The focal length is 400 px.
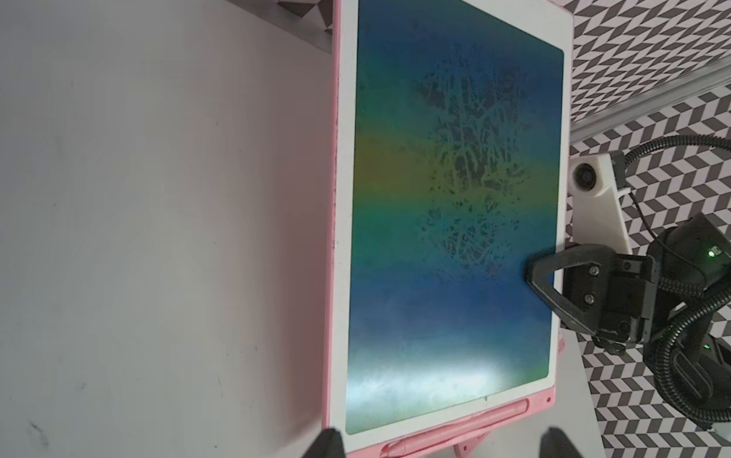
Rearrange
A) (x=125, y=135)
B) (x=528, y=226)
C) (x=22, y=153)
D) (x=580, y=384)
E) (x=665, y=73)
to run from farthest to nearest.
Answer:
(x=580, y=384) > (x=665, y=73) > (x=528, y=226) > (x=125, y=135) > (x=22, y=153)

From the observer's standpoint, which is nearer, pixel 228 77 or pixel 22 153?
pixel 22 153

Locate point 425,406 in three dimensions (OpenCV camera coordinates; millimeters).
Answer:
(36, 96, 227)

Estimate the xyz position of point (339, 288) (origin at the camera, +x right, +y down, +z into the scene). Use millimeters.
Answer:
(-11, 28, 202)

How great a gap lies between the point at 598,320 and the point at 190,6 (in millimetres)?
354

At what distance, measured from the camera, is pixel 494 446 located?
407mm

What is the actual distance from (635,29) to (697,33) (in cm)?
11.6

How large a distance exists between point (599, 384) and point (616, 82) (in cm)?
54.5

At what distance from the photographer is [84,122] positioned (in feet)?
0.713

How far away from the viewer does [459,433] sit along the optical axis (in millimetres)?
241

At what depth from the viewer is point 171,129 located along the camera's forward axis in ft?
0.809

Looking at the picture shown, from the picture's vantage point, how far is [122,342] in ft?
0.663

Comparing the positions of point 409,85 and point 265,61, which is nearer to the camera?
point 409,85

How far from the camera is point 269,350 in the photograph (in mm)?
248

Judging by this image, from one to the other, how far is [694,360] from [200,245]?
0.385 meters

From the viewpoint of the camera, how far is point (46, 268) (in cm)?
19.1

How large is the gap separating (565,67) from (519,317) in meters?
0.178

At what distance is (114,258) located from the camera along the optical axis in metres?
0.209

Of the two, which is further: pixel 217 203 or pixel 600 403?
pixel 600 403

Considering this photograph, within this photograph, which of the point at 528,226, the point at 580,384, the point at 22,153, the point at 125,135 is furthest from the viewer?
the point at 580,384

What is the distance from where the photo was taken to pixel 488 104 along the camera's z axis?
0.247m

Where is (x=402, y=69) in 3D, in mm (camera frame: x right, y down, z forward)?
(22, -81, 213)

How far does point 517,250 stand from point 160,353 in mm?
219
